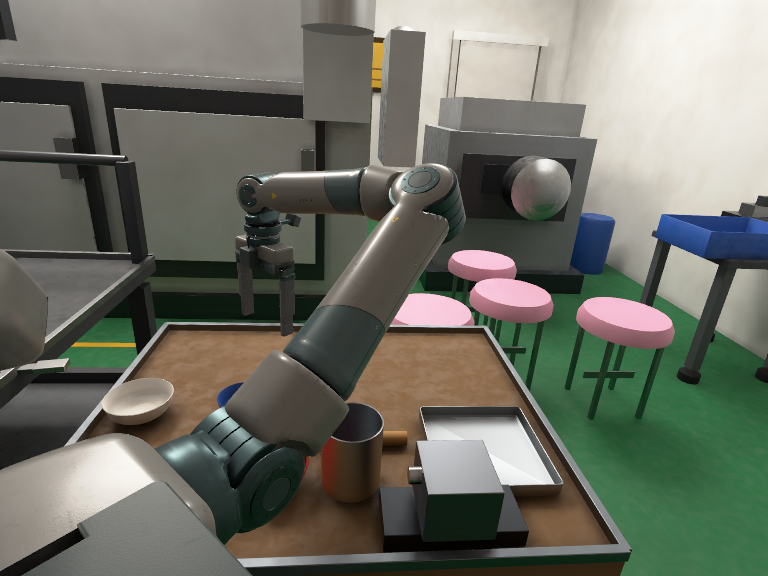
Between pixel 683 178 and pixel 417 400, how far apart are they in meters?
3.847

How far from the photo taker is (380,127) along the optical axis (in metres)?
3.086

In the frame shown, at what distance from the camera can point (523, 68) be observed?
573.1 cm

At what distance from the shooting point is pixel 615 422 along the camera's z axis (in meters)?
2.339

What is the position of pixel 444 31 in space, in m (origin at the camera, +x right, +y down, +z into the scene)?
(0.747, -3.168, 5.588)

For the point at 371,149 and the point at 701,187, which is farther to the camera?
the point at 371,149

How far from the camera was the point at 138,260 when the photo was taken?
159.9cm

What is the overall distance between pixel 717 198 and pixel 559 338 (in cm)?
171.1

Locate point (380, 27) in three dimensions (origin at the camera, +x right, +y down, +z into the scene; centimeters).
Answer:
(-4.3, -317.4, 551.4)

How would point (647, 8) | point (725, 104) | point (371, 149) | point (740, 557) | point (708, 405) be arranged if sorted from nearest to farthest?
point (740, 557) < point (708, 405) < point (725, 104) < point (647, 8) < point (371, 149)

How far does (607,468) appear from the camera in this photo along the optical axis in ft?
6.651

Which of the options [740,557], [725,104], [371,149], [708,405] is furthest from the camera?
[371,149]

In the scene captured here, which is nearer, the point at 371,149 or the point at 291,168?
the point at 291,168

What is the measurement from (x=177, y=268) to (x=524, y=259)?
2.764 m

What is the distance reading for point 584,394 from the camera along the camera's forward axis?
2.560m

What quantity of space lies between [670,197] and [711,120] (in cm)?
67.2

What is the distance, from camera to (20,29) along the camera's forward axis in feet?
8.452

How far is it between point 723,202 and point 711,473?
7.562 ft

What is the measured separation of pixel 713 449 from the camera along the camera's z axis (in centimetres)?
218.7

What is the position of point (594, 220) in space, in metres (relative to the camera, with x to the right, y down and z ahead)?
(2.029, -0.650, 4.361)

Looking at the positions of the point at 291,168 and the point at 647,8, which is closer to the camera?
the point at 291,168

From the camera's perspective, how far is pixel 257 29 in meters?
2.674

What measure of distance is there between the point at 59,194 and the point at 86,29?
962 mm
